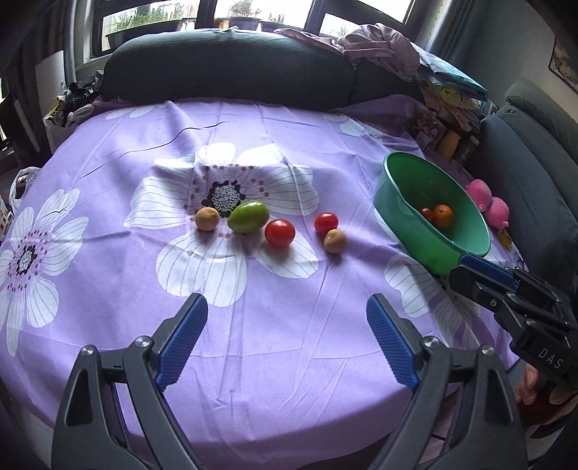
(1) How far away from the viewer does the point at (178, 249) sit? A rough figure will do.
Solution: Around 20cm.
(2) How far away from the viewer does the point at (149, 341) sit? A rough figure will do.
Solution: Around 7cm.
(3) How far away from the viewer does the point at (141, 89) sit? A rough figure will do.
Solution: Around 40cm.
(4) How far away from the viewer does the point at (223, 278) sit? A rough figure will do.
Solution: Around 20cm.
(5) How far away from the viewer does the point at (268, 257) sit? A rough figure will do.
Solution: Around 23cm.
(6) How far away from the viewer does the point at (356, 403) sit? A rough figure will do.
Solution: Around 13cm.
